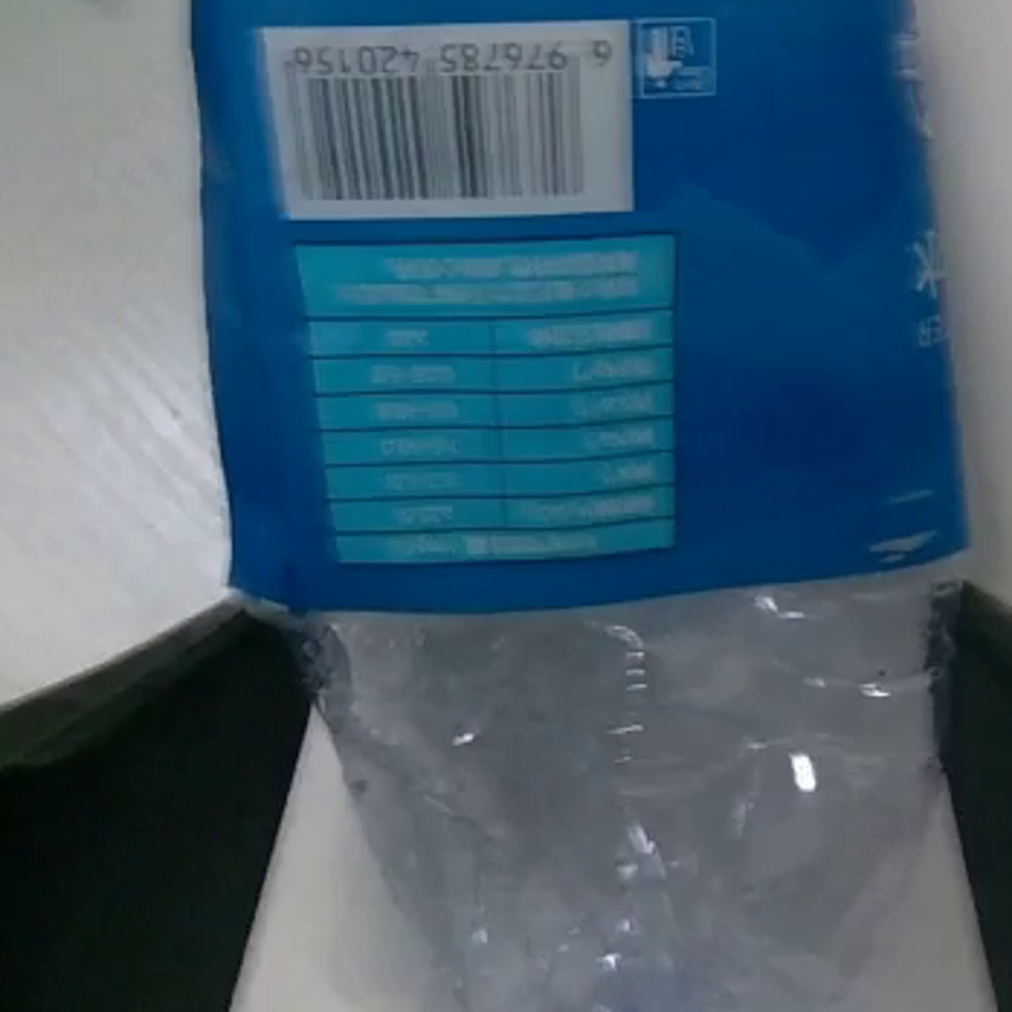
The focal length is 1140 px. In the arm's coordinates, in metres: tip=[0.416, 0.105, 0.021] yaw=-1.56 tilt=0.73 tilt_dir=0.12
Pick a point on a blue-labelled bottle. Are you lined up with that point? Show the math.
Blue-labelled bottle: pixel (595, 265)
Where the gripper would land, going straight down: (619, 604)
Error right in the picture: about 0.002 m
Error up in the picture: about 0.043 m
Picture right, in the arm's axes = (cos(yaw), sin(yaw)) = (cos(-1.56), sin(-1.56)) = (0.011, -1.000)
Picture up, in the arm's axes = (-sin(yaw), cos(yaw)) = (1.000, 0.011)
Move = error right * picture right + error up * picture up = 0.002 * (0.011, -1.000) + 0.043 * (1.000, 0.011) = (0.043, -0.002) m
New position = tip + move = (0.416, 0.105) + (0.043, -0.002) = (0.459, 0.103) m
Length of the move = sqrt(0.043^2 + (-0.002)^2) = 0.043 m
Lined up (within 0.02 m)? 0.043 >= 0.02, so no
